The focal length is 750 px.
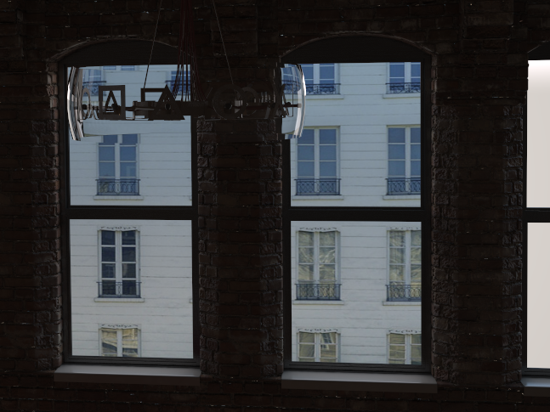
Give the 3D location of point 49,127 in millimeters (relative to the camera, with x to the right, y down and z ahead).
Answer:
(-1457, -502, 4774)

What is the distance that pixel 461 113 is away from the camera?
4.58 metres

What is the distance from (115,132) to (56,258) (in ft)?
9.60

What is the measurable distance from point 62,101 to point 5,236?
95cm

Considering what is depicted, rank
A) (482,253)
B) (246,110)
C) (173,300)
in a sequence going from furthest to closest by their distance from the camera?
(173,300)
(482,253)
(246,110)

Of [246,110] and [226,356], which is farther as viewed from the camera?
[226,356]

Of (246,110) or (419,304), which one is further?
(419,304)

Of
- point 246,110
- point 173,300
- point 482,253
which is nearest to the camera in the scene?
point 246,110

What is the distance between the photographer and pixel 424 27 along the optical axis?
14.7 feet

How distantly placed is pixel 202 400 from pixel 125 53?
227 cm

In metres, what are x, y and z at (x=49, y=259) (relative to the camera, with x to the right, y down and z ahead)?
(-1.47, 0.35, 4.89)

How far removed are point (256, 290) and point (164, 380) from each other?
83cm

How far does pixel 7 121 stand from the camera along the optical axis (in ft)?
15.5

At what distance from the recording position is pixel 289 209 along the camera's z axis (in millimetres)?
4894

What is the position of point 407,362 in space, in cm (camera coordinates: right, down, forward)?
(84, 99, 499)

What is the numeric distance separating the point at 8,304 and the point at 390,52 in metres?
2.94

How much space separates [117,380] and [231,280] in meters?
0.99

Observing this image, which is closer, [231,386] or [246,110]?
[246,110]

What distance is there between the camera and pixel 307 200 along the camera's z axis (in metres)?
4.89

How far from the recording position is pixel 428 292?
4.90 meters

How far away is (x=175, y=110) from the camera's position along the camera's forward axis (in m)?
2.14

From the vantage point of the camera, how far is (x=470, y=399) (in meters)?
4.82

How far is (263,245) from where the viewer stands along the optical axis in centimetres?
476
